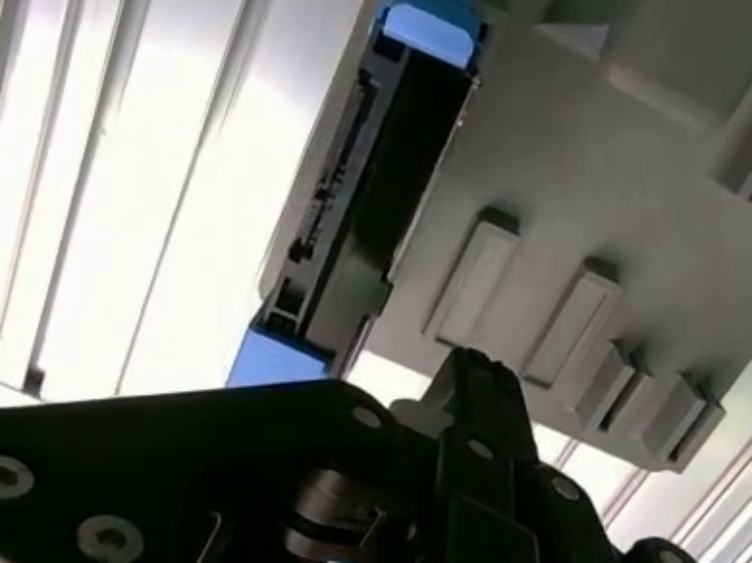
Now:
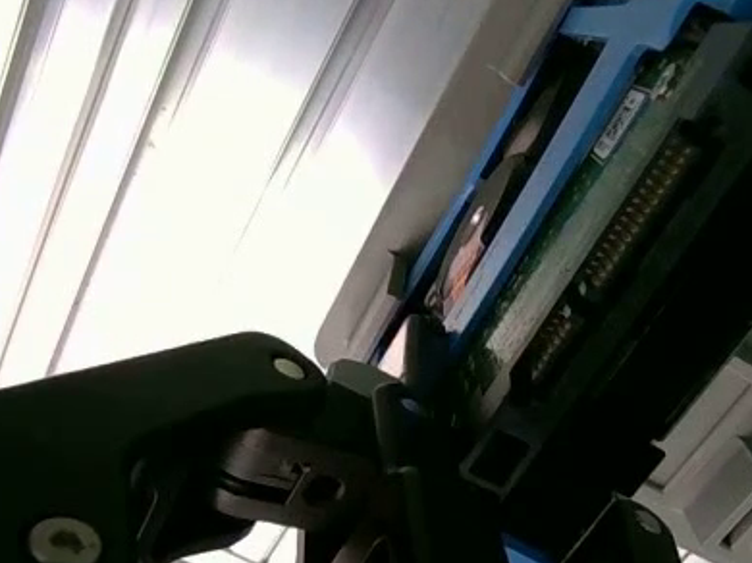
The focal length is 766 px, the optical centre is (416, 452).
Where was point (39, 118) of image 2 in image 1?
[16, 120]
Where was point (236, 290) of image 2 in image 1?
[183, 247]
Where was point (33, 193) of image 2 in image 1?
[17, 180]
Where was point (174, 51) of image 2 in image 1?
[113, 58]
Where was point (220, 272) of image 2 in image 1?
[169, 233]
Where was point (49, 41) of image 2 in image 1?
[17, 58]
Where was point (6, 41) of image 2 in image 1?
out of view
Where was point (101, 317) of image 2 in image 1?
[79, 278]
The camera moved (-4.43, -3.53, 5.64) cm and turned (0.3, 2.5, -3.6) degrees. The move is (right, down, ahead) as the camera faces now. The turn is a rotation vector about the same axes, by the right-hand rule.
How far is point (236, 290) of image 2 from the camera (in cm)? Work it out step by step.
Match in image 1: (183, 247)
Lens distortion: small
Corrected for the turn = (183, 247) rotated by (-0.3, -2.5, 3.6) degrees = (160, 233)
Disparity in x = 160 - 236 = -76 px
Pixels from centre = 160 - 416 = -256 px
Depth = (focal length · move right - pixels from centre · move ahead) / disparity = (766 · (-4.43) - (-256) · 5.64) / (-76) = (-3393.38 - (-1443.84)) / (-76) = -1949.54 / (-76) = 25.7 cm
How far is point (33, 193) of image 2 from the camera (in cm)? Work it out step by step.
Match in image 1: (17, 180)
Lens distortion: small
Corrected for the turn = (17, 180) rotated by (-0.3, -2.5, 3.6) degrees = (-7, 152)
Disparity in y = 152 - 193 = -41 px
Pixels from centre = 152 - 452 = -300 px
Depth = (focal length · move down - pixels from centre · move ahead) / disparity = (766 · (-3.53) - (-300) · 5.64) / (-41) = (-2703.98 - (-1692)) / (-41) = -1011.98 / (-41) = 24.7 cm
